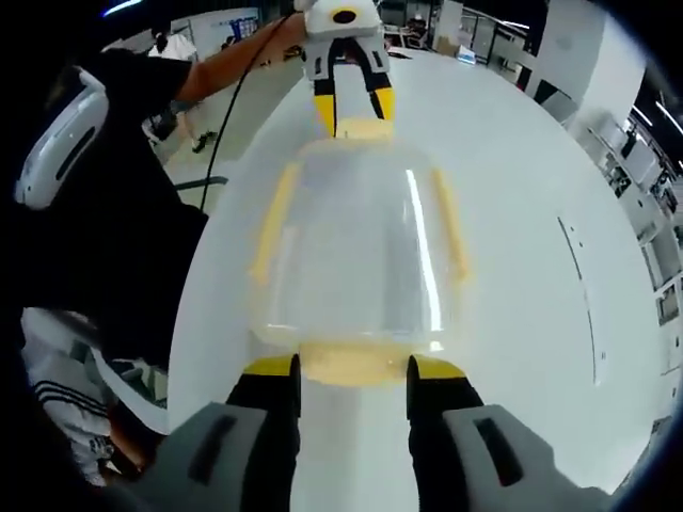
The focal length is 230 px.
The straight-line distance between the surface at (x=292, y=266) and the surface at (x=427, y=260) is 138 millimeters.
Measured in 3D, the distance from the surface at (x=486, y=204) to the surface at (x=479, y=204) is 13 millimeters.
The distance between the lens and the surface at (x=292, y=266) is 224 millimeters.
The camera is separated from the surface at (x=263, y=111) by 1906 millimeters.
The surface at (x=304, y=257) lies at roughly 227 millimeters from the camera.
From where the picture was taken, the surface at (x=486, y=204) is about 286 millimeters away.
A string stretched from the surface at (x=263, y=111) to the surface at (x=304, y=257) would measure 2501 millimeters.
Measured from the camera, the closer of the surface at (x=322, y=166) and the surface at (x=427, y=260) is the surface at (x=427, y=260).
